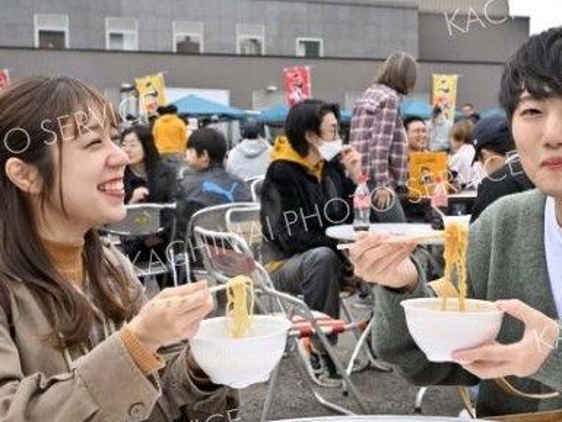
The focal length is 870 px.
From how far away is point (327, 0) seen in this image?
27.6m

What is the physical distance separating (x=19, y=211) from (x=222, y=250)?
2499mm

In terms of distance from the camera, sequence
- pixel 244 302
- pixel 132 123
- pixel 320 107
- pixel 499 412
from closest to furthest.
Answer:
pixel 244 302
pixel 499 412
pixel 320 107
pixel 132 123

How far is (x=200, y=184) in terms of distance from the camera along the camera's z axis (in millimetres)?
6252

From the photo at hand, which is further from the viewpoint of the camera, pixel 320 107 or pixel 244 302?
pixel 320 107

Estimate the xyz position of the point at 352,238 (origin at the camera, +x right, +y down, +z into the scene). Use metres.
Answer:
(0.37, 0.15, 4.55)

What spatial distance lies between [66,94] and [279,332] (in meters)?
0.70

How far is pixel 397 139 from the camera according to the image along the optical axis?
6535 millimetres

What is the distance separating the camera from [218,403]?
1.82m

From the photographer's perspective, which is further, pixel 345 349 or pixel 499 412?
pixel 345 349

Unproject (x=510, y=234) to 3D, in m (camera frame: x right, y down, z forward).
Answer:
(0.52, 0.05, 1.94)

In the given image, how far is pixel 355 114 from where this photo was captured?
6.65 metres

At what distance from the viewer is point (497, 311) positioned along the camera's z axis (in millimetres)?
1388

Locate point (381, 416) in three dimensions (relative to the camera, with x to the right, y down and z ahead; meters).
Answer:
(0.19, 0.40, 1.66)

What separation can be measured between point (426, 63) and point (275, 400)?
2407 centimetres

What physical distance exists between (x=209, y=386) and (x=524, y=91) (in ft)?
2.85

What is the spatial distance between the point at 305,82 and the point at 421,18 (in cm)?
1592

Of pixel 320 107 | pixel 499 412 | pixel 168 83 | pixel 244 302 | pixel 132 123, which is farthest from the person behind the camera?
pixel 168 83

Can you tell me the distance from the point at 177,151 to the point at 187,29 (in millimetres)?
16997

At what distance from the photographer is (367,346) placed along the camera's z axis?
531cm

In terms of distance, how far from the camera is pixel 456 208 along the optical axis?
21.2 feet

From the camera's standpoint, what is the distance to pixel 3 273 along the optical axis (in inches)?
64.9

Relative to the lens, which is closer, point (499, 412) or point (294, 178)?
point (499, 412)
